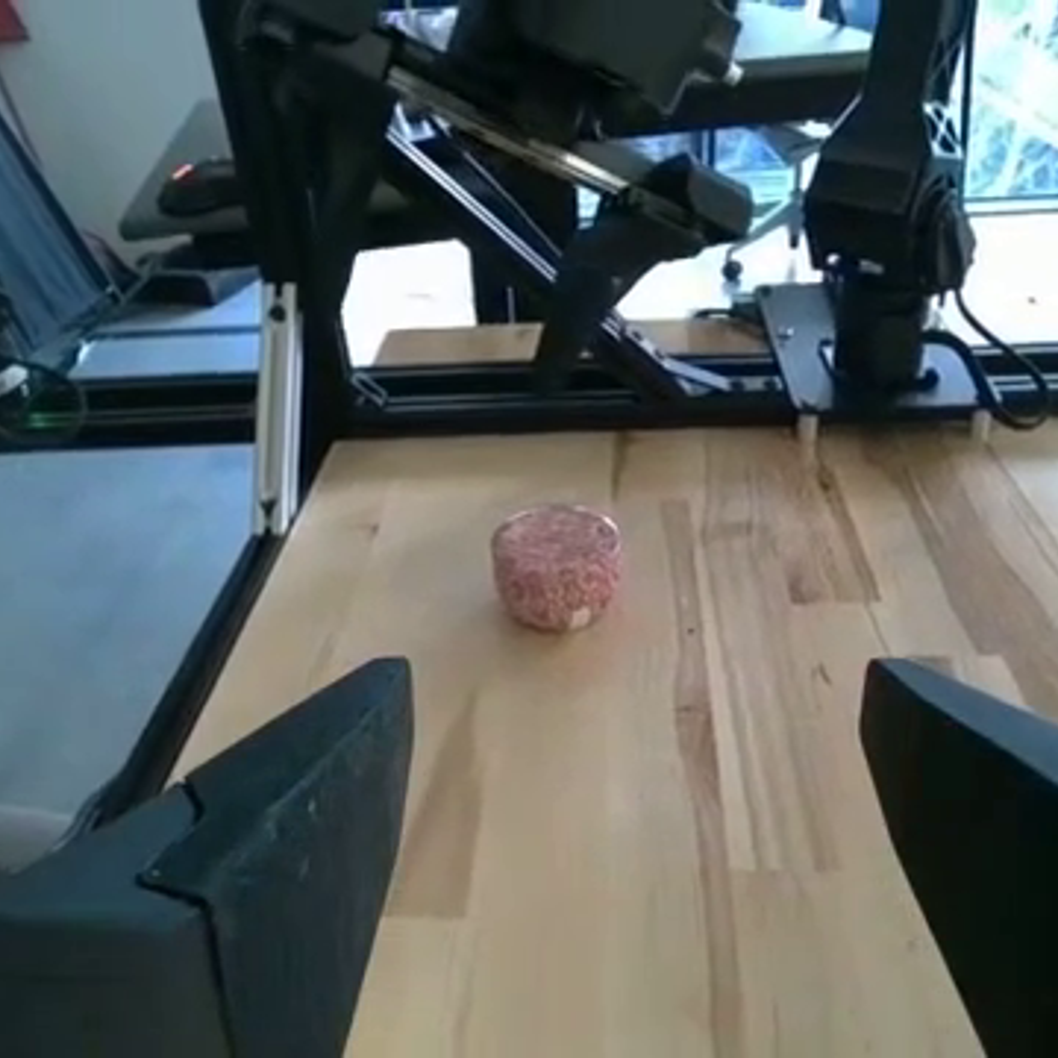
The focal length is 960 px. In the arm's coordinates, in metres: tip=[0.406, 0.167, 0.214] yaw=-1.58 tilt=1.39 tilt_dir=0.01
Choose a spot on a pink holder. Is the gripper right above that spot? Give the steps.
Pink holder: pixel (559, 565)
Going straight down, the gripper lands: below the picture
Error right in the picture ≈ -0.031 m
Error up in the picture ≈ 0.286 m
Picture right, in the arm's axes = (cos(yaw), sin(yaw)) = (cos(-1.58), sin(-1.58)) = (-0.009, -1.000)
Picture up, in the arm's axes = (-sin(yaw), cos(yaw)) = (1.000, -0.009)
Move = error right × picture right + error up × picture up = -0.031 × (-0.009, -1.000) + 0.286 × (1.000, -0.009) = (0.286, 0.028) m
New position = tip + move = (0.406, 0.167) + (0.286, 0.028) = (0.692, 0.195) m
Length of the move = √(0.286² + 0.028²) = 0.287 m
Lined up (within 0.02 m)? 0.287 ≥ 0.02, so no
